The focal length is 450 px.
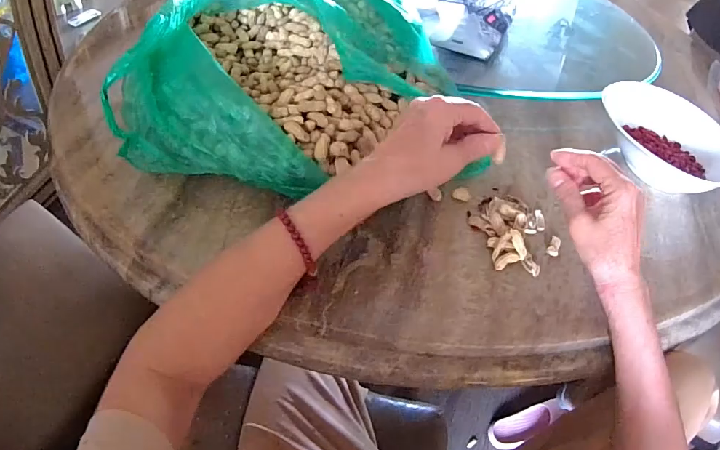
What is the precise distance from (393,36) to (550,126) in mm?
229

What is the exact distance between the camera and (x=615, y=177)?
30.5cm

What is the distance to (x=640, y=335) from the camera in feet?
0.94

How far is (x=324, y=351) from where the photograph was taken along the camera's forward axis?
343 mm

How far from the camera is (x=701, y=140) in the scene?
1.537ft

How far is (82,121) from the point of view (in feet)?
1.72

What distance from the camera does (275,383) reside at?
22.38 inches

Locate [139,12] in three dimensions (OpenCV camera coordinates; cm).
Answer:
(-47.7, -43.4, 77.6)

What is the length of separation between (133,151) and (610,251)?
435mm

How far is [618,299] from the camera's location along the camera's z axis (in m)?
0.30

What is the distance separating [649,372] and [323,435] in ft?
1.23

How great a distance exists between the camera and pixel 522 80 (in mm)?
579

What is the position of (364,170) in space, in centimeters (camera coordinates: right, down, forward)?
(0.3, -4.0, 32.7)

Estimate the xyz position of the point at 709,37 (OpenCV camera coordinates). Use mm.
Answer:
(1064, -605, 988)

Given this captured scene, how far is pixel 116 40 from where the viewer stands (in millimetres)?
700
